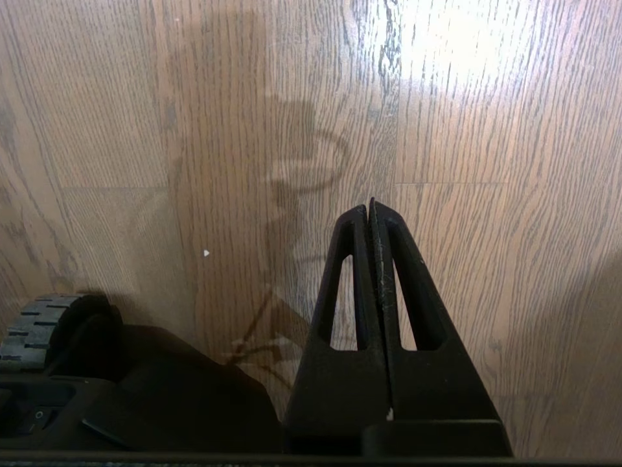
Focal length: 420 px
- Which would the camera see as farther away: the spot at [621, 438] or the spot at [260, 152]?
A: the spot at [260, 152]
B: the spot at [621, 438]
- B
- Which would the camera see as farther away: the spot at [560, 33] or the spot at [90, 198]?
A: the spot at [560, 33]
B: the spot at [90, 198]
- B
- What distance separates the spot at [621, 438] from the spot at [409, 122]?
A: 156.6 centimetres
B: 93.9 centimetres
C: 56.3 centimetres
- C
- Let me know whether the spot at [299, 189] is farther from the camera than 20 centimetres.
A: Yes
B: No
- A
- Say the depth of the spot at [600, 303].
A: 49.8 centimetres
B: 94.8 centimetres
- A
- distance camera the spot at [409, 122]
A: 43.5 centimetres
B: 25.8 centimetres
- A
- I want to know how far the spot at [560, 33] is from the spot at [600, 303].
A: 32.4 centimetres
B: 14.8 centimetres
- A
